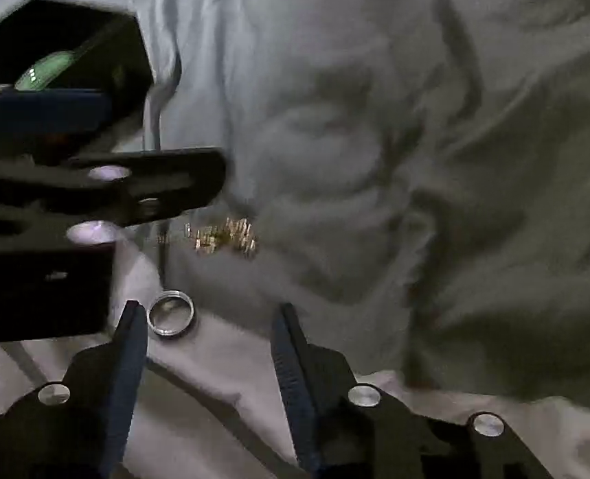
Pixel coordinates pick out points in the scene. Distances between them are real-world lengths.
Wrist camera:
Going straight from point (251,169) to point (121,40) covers 11.3 cm.
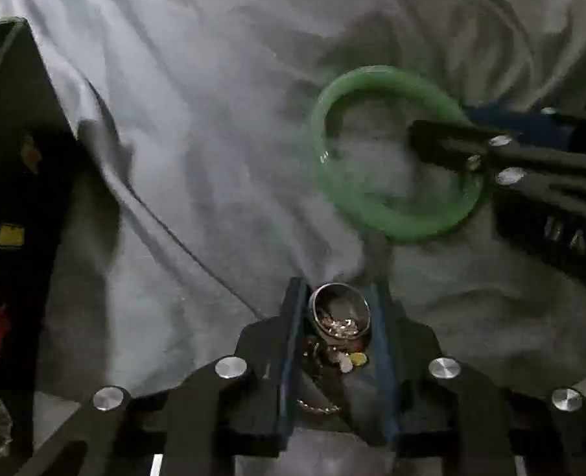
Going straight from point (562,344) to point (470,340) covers 3.9 cm.
